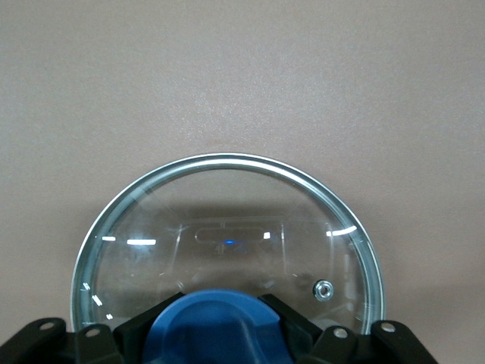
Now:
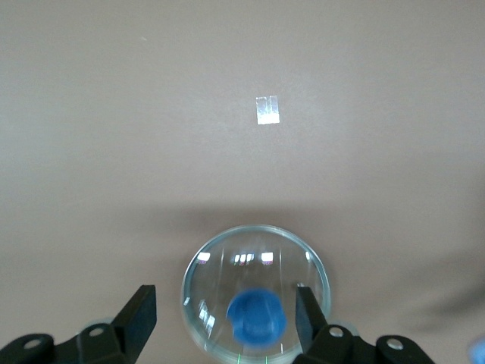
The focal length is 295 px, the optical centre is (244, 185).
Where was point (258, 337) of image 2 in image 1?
out of view
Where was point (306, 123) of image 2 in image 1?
out of view
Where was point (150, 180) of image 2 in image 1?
out of view
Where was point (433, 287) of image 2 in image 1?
out of view
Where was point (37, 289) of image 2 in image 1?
out of view
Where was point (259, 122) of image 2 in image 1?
out of view
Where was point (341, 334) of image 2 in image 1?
on the gripper
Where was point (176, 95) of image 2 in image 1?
out of view
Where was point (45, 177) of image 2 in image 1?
out of view
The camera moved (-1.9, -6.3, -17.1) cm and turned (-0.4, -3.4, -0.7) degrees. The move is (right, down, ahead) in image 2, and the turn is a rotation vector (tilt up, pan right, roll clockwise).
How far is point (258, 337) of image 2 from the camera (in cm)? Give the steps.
Same point in image 1: out of view, so can't triangulate
Depth by eye ≈ 31.2 cm
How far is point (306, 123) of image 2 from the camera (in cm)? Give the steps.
Same point in image 1: out of view, so can't triangulate
Depth by eye ≈ 32.4 cm
